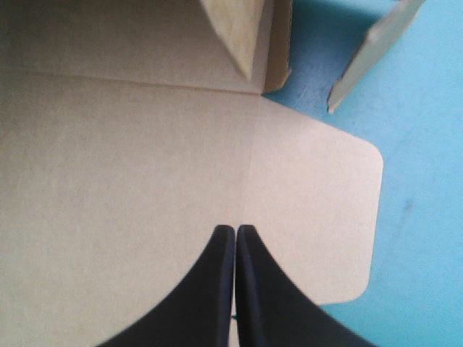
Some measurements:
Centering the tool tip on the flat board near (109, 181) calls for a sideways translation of 106 millimetres left.
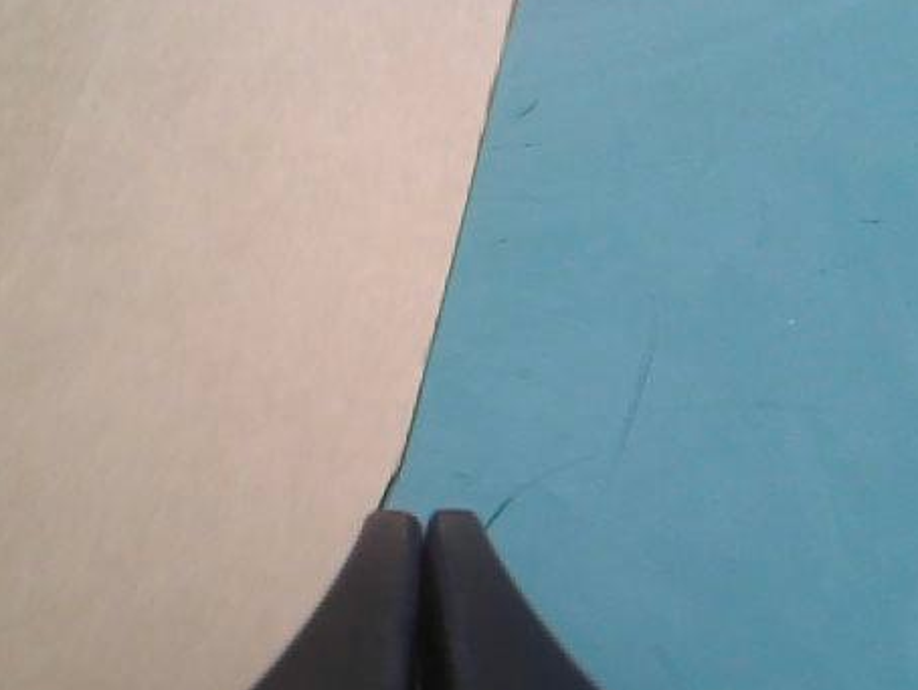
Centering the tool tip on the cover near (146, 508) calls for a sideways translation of 59 millimetres left.
